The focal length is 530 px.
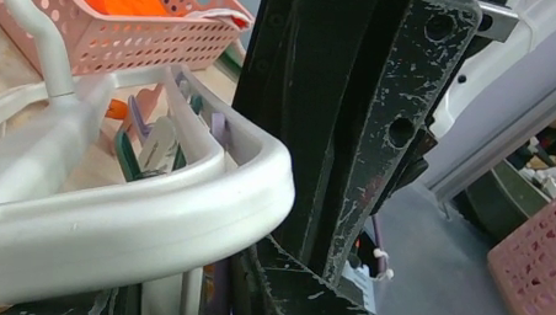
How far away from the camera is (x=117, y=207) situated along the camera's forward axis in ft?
0.264

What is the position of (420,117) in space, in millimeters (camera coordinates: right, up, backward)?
(42, 12, -172)

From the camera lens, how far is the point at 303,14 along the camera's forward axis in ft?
0.536

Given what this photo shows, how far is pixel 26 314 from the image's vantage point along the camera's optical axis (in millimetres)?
70

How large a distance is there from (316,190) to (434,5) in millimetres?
64

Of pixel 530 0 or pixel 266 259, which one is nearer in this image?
pixel 266 259

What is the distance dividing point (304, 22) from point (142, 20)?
11.73 inches

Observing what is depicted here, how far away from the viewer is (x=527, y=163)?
1376 mm

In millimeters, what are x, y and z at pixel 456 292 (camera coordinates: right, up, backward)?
(208, -160, -678)

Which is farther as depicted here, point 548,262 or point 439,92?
point 548,262

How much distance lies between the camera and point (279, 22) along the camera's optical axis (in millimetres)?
178

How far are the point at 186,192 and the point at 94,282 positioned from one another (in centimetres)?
2.1

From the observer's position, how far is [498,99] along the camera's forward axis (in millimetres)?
822

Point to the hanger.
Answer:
(28,222)

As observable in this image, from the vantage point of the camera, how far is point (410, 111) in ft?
0.562

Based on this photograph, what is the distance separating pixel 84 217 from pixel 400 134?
119 millimetres

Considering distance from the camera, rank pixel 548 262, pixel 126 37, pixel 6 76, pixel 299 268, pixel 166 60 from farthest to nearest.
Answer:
pixel 548 262
pixel 166 60
pixel 126 37
pixel 6 76
pixel 299 268

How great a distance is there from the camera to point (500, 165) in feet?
3.585
